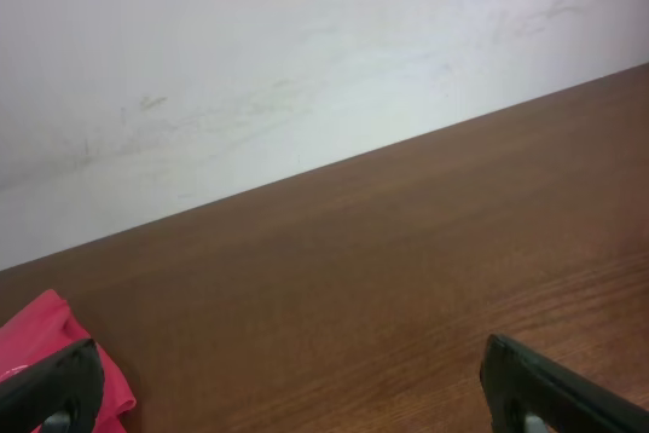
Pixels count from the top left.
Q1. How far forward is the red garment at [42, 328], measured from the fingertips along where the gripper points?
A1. Around 212 millimeters forward.

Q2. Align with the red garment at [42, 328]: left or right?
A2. Left, as far as I can tell.

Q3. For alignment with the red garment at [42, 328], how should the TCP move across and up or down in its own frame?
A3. It's 237 millimeters left and 181 millimeters down.

